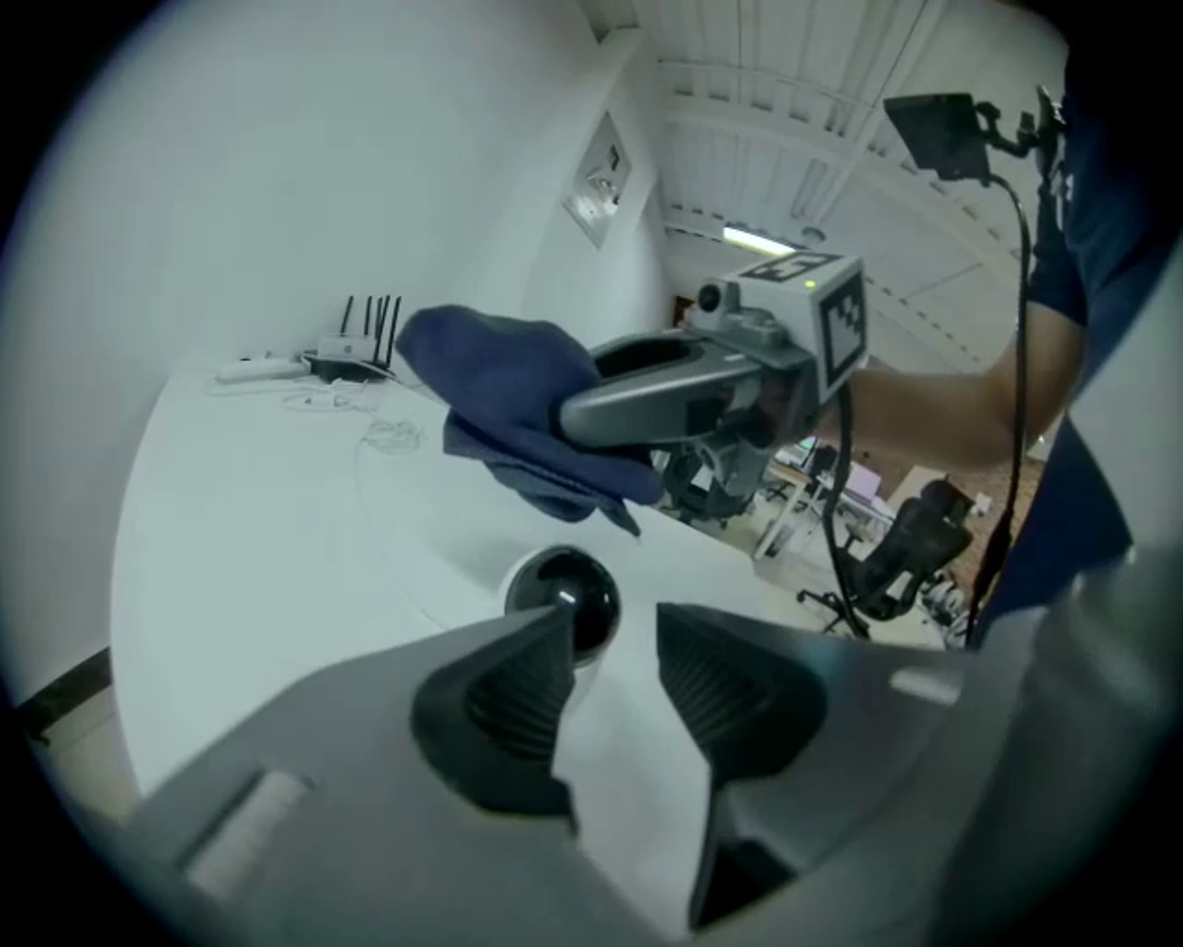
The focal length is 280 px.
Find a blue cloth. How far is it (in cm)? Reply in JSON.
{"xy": [503, 372], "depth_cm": 10.3}
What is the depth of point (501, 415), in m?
0.10
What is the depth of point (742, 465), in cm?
16.6
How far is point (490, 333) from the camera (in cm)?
10.0
